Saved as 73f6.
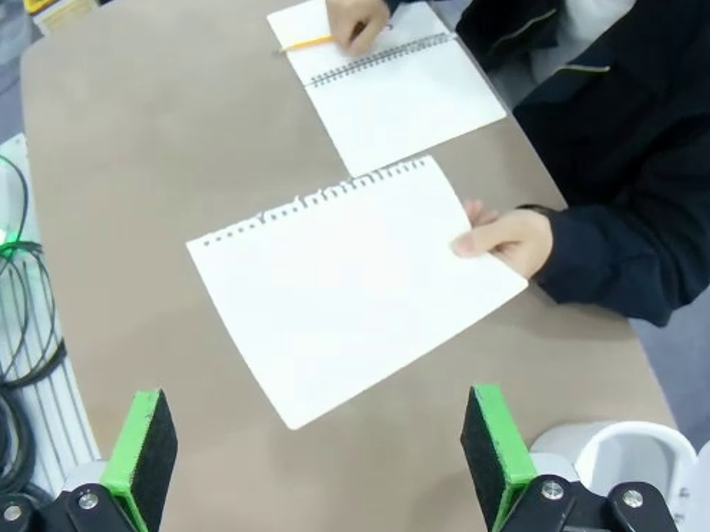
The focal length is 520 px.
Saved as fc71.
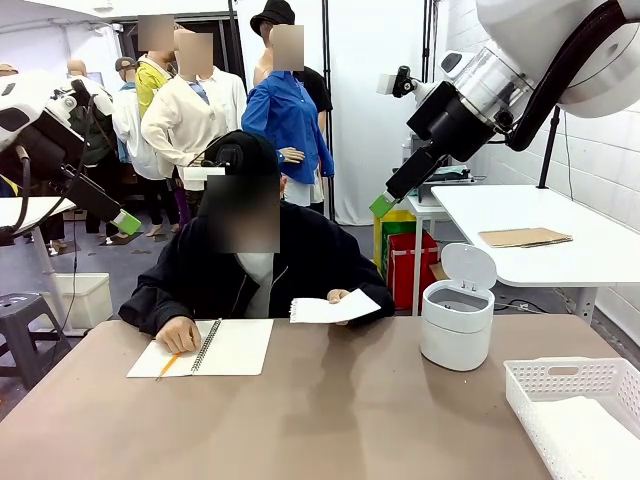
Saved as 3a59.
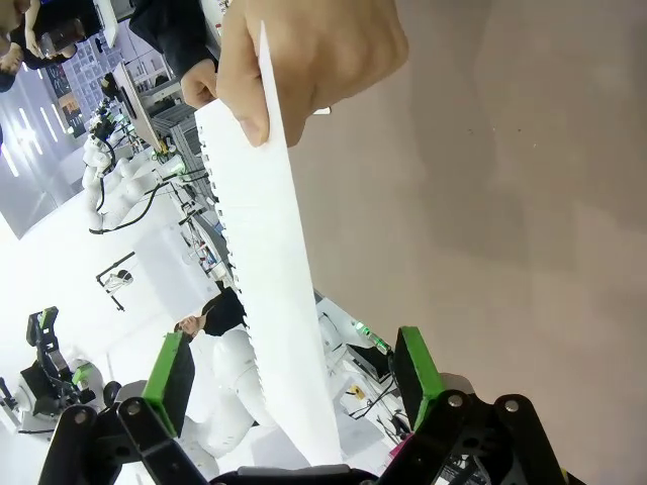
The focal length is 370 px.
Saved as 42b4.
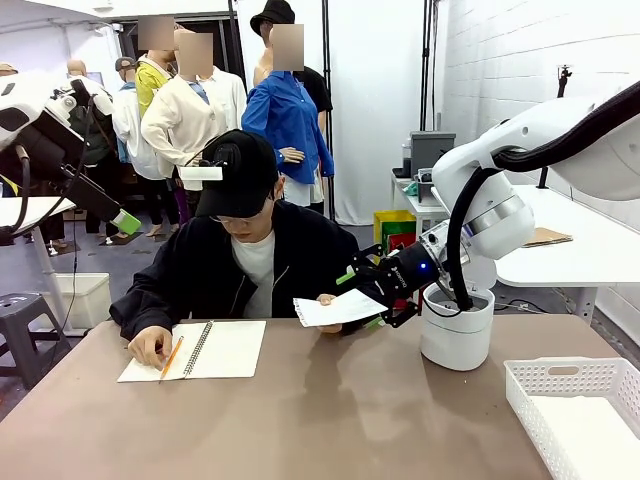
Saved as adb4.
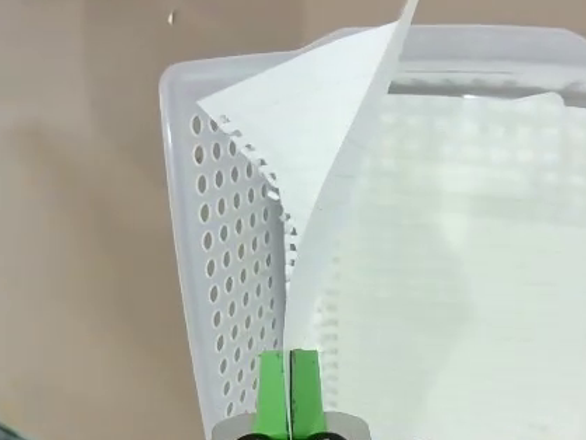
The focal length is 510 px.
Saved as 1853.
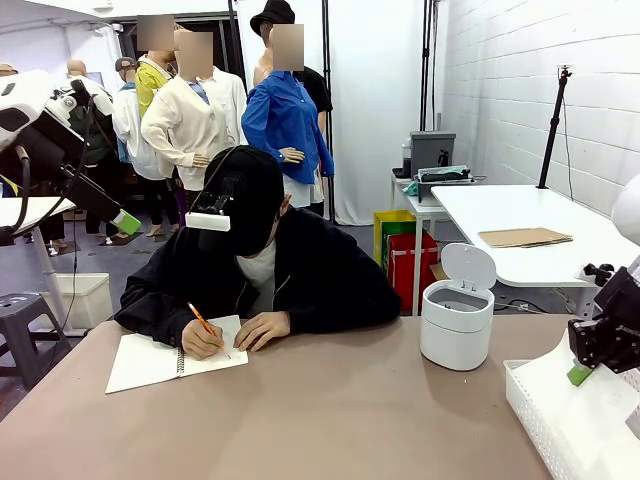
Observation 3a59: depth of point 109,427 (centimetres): 8.4
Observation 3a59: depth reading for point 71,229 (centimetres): 276.8
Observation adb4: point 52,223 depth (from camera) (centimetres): 33.8
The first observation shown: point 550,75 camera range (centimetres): 62.2
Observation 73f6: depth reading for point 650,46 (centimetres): 43.7
